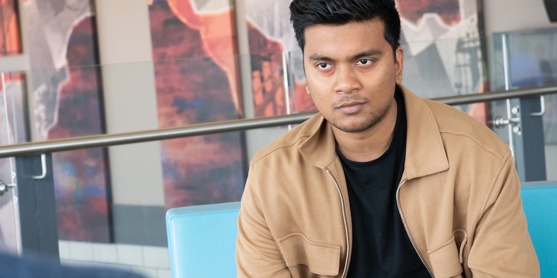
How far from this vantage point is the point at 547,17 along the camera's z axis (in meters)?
5.03

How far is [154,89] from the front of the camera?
353 centimetres

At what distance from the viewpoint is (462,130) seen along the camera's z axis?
69.1 inches

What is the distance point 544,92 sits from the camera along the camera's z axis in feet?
12.4

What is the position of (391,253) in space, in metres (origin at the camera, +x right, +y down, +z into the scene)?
(0.22, 0.22, 1.72)

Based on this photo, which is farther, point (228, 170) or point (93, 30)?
point (93, 30)

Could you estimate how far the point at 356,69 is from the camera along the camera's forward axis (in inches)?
72.9

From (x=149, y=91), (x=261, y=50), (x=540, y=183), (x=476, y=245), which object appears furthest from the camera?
(x=261, y=50)

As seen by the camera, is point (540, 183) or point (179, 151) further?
point (179, 151)

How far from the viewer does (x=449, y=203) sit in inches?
66.2

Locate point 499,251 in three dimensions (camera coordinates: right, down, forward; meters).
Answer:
(0.40, 0.21, 1.63)

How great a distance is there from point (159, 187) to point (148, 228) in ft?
0.67

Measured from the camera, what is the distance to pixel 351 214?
1.75 meters

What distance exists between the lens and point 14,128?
2.89m

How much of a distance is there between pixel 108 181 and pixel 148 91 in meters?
0.40

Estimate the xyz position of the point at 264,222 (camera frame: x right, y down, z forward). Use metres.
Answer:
(-0.03, 0.17, 1.77)

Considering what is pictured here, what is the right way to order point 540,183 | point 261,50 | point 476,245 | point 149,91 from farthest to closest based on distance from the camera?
point 261,50 → point 149,91 → point 540,183 → point 476,245

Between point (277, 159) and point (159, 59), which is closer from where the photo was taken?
point (277, 159)

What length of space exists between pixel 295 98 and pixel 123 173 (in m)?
0.81

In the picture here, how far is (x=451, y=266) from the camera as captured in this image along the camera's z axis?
5.46ft

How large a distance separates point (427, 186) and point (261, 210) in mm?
332

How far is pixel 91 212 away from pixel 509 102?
1.87 metres

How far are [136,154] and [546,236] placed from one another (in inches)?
82.8
